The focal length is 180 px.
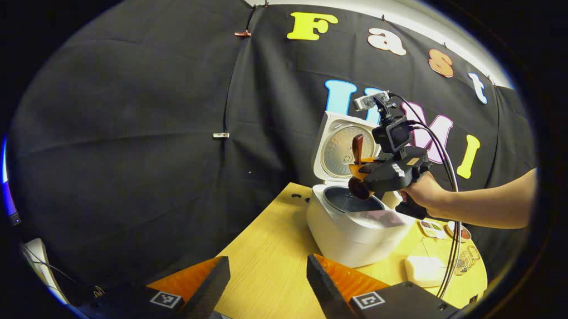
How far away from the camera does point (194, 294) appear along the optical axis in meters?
0.062

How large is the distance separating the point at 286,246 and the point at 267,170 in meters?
0.592

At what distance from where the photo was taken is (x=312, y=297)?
258 mm

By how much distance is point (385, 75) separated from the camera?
72.9 centimetres

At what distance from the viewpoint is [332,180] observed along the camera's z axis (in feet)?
1.932

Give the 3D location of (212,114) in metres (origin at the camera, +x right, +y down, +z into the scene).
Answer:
(-0.343, -0.259, 0.800)

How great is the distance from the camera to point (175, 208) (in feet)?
2.211

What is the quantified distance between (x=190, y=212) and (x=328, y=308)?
2.913ft

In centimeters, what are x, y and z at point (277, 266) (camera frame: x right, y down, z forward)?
(-1.1, 28.6, 35.0)

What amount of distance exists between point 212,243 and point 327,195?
2.874 ft

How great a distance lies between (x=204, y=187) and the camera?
84.4 centimetres

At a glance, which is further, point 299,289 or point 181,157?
point 181,157

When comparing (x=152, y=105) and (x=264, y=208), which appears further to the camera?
(x=264, y=208)

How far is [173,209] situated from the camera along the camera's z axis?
2.184ft

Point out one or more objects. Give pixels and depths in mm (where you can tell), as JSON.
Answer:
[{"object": "white rice cooker", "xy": [354, 235], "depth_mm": 315}, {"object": "brown wooden spoon", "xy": [357, 146]}, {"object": "white box", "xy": [424, 269]}, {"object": "round dish", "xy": [464, 234]}, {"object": "wire holder", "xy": [468, 258]}, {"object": "wooden table", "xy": [265, 274], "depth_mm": 316}]

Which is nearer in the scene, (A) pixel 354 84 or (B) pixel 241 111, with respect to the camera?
(A) pixel 354 84

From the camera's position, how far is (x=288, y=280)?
0.306m

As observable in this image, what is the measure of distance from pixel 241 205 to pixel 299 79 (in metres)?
0.888
